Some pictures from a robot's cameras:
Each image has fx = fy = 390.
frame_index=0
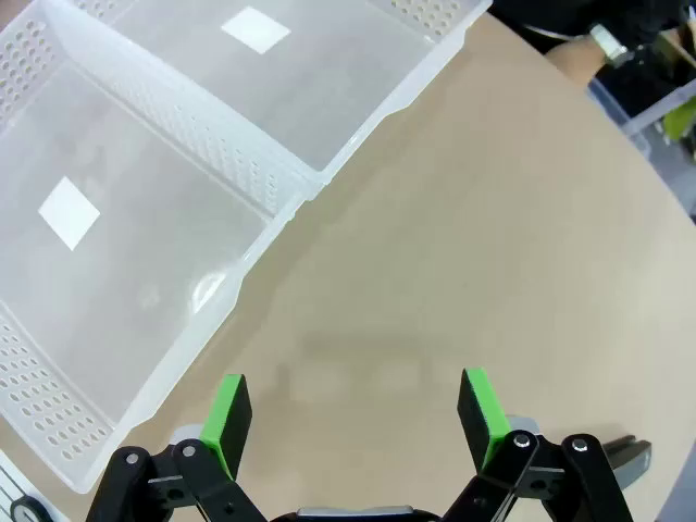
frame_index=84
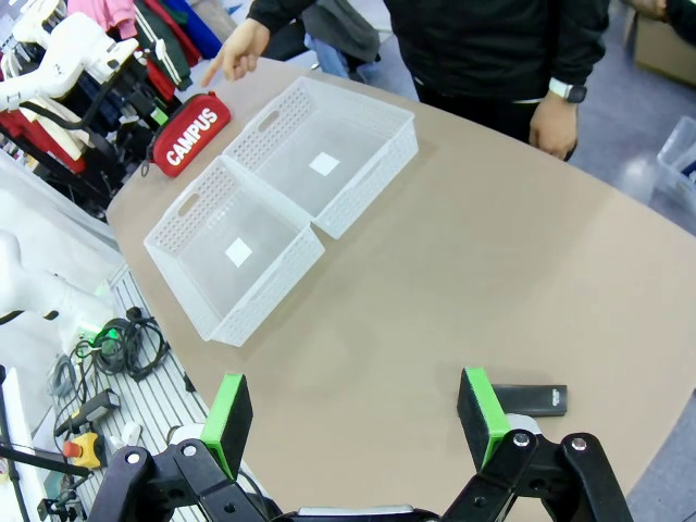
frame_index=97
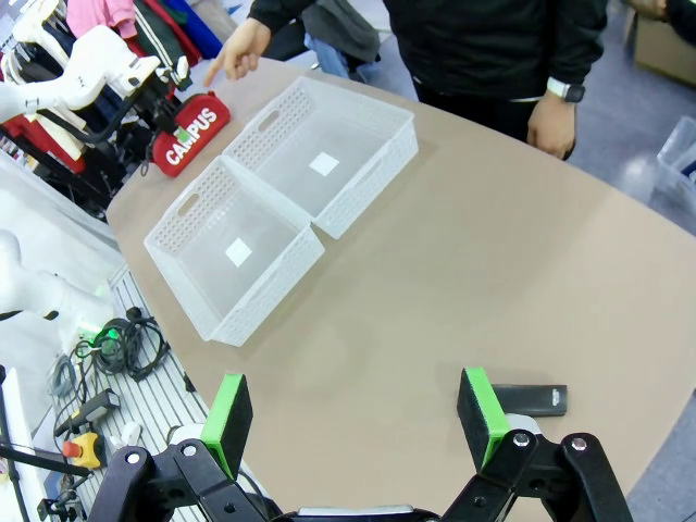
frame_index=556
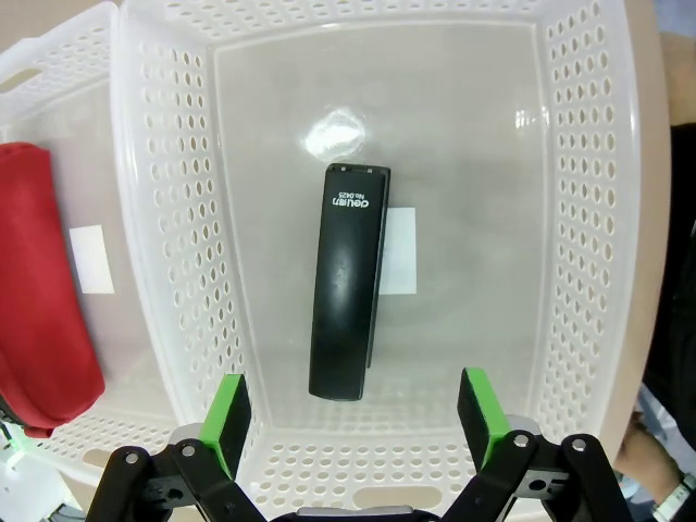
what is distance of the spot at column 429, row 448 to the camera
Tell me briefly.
Roughly 242mm.
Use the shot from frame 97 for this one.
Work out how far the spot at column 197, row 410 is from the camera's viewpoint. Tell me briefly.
Roughly 706mm.
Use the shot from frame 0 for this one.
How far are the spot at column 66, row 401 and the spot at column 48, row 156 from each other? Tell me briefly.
~188mm
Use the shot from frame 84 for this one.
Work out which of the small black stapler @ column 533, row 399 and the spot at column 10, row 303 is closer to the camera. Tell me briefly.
The small black stapler @ column 533, row 399 is nearer the lens.
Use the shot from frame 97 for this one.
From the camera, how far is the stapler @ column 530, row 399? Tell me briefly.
The depth is 353mm.
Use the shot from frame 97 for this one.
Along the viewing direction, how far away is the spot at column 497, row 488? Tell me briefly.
It's about 77mm away.
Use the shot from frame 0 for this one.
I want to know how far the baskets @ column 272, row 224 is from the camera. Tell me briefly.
190mm.
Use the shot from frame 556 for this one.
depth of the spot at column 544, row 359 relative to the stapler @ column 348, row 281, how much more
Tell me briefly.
About 34mm further away.
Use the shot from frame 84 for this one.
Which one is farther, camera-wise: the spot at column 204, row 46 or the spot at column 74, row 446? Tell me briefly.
The spot at column 204, row 46.
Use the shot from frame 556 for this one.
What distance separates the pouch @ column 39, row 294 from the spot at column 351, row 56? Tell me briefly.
I get 253mm.
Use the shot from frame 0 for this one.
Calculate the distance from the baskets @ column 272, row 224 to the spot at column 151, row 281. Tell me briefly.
It's about 113mm.
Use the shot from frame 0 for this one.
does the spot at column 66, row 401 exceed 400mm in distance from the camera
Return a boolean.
False
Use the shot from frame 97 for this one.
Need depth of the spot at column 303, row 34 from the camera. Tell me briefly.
I'd estimate 1934mm.
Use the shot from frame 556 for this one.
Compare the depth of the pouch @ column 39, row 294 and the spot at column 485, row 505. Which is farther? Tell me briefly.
It would be the pouch @ column 39, row 294.
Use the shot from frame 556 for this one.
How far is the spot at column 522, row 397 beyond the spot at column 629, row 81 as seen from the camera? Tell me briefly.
Something like 120mm.
